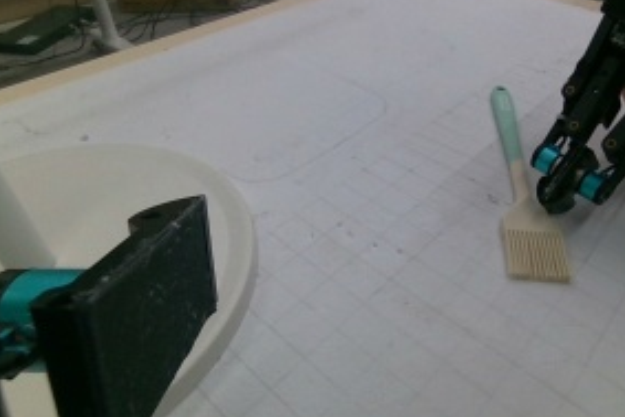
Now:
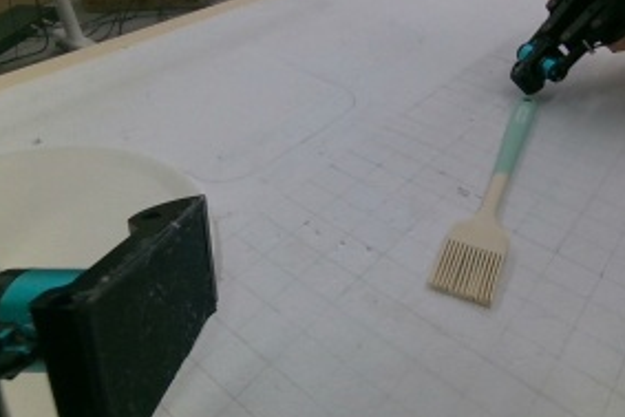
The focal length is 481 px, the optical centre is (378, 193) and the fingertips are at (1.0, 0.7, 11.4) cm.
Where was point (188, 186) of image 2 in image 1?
[226, 185]
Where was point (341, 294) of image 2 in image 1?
[373, 294]
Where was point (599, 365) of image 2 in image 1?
out of view
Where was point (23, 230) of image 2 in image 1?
[76, 224]
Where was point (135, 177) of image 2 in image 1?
[177, 175]
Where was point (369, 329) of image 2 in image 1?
[400, 329]
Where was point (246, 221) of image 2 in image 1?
[281, 221]
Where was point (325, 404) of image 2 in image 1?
[358, 399]
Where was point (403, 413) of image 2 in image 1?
[432, 411]
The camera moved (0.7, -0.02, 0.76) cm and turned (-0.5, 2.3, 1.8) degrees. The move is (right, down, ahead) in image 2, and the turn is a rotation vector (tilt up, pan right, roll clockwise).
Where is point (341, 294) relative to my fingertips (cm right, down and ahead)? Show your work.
In image 1: (373, 294)
Lens distortion: small
Without the rotation = (373, 294) rotated by (0.5, -2.3, -1.8) degrees = (357, 290)
Shift in x = 357 − 341 = 16 px
Pixels from centre = 357 − 378 = -21 px
Depth = (focal length × move right − pixels from centre × move ahead) / shift = (481 × 0.7 − (-21) × 0.76) / 16 = (336.7 − (-15.96)) / 16 = 352.66 / 16 = 22.0 cm
Right of the camera = (x − centre x) × depth / focal length = (341 − 378) × 22.0 / 481 = -1.7 cm
Down from the camera = (y − centre y) × depth / focal length = (294 − 193) × 22.0 / 481 = 4.6 cm
Offset = (right, down, depth) − fingertips = (-1.7, 4.6, 22.0) − (1.0, 0.7, 11.4) = (-2.7, 3.9, 10.6) cm
Between the fingers? no
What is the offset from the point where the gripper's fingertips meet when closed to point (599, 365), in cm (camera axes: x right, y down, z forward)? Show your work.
In image 1: out of view, so can't triangulate
Depth by eye ≈ 20.5 cm
Right of the camera = (x − centre x) × depth / focal length = (599 − 378) × 20.5 / 481 = 9.4 cm
Down from the camera = (y − centre y) × depth / focal length = (365 − 193) × 20.5 / 481 = 7.3 cm
Offset = (right, down, depth) − fingertips = (9.4, 7.3, 20.5) − (1.0, 0.7, 11.4) = (8.4, 6.6, 9.1) cm
Between the fingers? no
